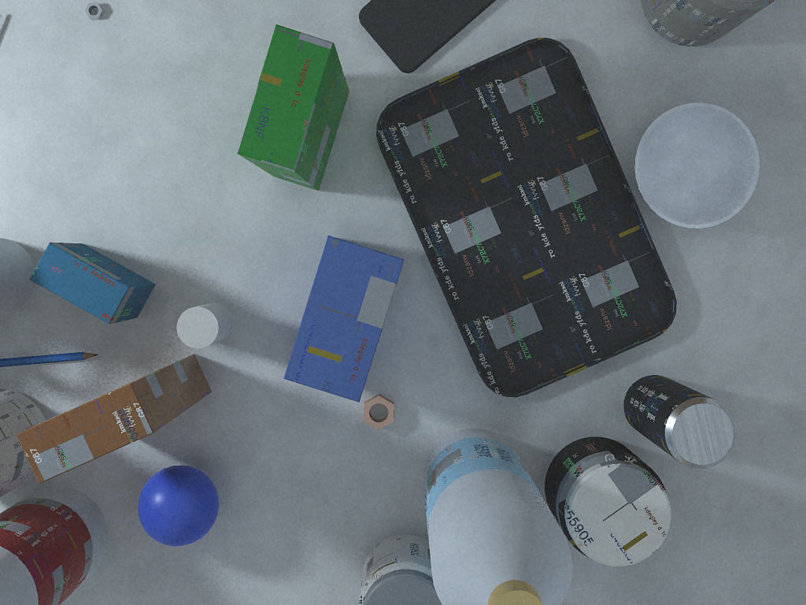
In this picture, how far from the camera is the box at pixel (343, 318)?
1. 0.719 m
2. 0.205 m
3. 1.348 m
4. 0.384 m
1. 0.719 m
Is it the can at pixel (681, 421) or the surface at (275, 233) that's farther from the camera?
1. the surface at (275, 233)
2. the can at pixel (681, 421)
1. the surface at (275, 233)
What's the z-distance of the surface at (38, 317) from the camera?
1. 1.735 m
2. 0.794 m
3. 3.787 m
2. 0.794 m
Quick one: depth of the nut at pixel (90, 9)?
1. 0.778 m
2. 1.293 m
1. 0.778 m
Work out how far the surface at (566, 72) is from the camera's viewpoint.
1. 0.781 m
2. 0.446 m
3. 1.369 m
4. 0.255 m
1. 0.781 m
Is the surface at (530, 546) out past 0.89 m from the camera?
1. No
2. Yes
1. No
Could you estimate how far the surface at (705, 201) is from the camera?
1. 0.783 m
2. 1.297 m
1. 0.783 m
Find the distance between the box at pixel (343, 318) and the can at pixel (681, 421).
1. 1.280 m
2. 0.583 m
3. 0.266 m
3. 0.266 m
